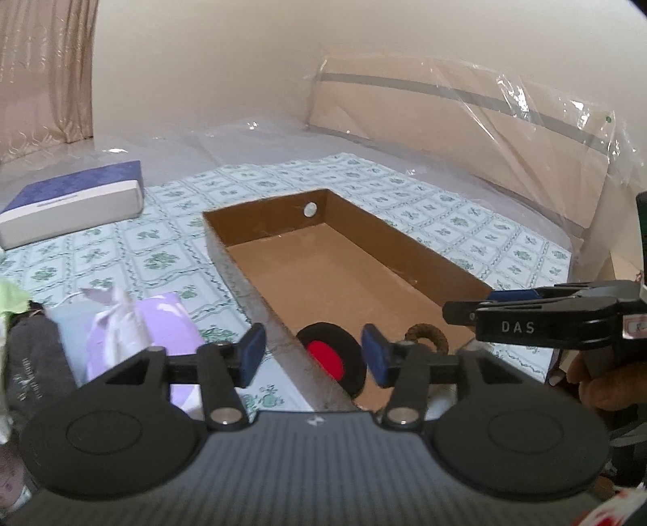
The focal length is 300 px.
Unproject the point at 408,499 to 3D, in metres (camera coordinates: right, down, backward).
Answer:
(0.015, 0.039, -0.035)

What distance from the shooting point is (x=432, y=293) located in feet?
1.207

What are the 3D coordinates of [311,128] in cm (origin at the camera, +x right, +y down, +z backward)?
(-2.4, -72.1, -159.8)

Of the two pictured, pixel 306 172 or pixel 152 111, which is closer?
pixel 306 172

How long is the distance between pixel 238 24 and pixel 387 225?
1.451m

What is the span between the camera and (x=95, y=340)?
18.8cm

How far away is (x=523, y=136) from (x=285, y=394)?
1.196 metres

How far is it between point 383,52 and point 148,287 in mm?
1552

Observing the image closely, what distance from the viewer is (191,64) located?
3.722ft

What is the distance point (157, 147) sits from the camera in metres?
1.015

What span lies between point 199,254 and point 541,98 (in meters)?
1.248

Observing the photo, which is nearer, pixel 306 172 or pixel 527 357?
pixel 527 357

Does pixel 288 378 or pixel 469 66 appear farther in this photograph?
pixel 469 66

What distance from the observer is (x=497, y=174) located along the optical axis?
1013mm

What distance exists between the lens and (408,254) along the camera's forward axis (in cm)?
38.8

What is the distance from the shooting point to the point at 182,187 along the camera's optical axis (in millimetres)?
649

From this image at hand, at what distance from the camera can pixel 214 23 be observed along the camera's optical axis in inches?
42.90

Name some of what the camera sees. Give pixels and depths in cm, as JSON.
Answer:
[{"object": "purple tissue pack", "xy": [162, 324], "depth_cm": 21.2}]
